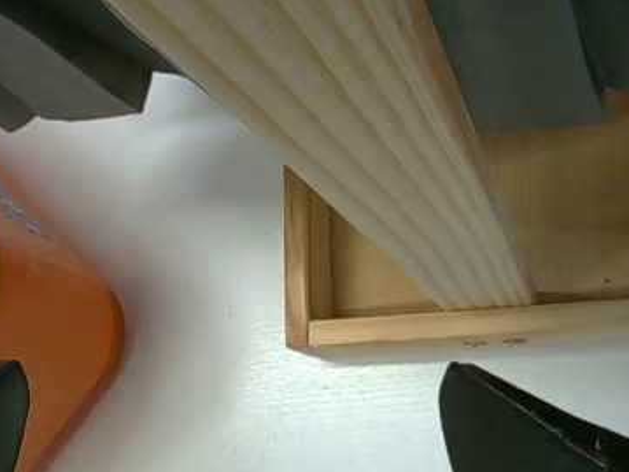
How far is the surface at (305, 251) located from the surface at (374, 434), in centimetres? 12.3 cm
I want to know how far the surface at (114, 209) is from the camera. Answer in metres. 0.553 m
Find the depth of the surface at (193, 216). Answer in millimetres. 525 mm
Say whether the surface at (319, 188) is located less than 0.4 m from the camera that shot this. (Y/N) Y
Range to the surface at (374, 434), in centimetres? 43.7 cm
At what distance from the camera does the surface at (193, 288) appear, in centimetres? 50.9 cm
